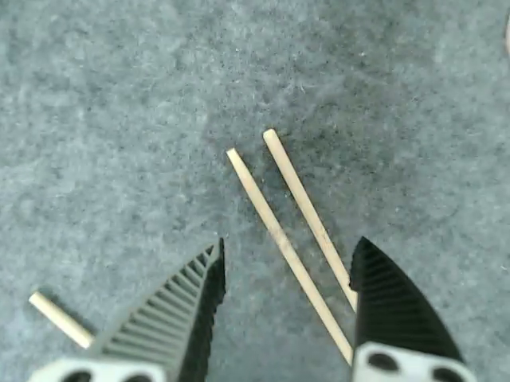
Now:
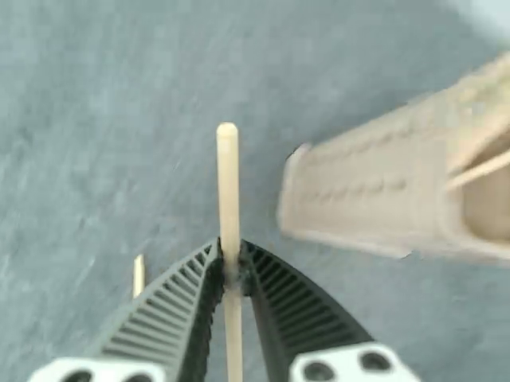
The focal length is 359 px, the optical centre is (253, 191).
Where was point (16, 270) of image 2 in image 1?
[98, 138]
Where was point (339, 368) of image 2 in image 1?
on the gripper
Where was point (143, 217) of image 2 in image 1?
[275, 48]
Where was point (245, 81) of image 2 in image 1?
out of view
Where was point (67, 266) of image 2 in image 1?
[169, 130]
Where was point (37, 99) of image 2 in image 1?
out of view
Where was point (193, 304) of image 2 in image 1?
on the gripper
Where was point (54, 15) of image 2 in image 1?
out of view
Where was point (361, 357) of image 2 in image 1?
on the gripper
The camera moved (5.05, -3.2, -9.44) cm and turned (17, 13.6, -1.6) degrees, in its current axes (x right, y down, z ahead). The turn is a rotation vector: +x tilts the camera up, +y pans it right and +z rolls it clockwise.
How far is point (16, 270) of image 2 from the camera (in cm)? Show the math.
Match in image 1: (98, 138)
Lens distortion: small
With the camera's turn undone = (98, 138) rotated by (-17, -13.6, 1.6) degrees = (-17, 240)
Disparity in x = -17 - 16 = -33 px
Pixels from centre = -17 - 253 = -270 px
Depth = (focal length * move right - pixels from centre * move ahead) / disparity = (359 * 5.05 - (-270) * (-9.44)) / (-33) = (1812.95 - 2548.8) / (-33) = -735.85 / (-33) = 22.3 cm
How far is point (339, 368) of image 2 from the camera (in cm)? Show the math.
Match in image 1: it moves with the camera, so can't triangulate
Depth by eye ≈ 7.0 cm
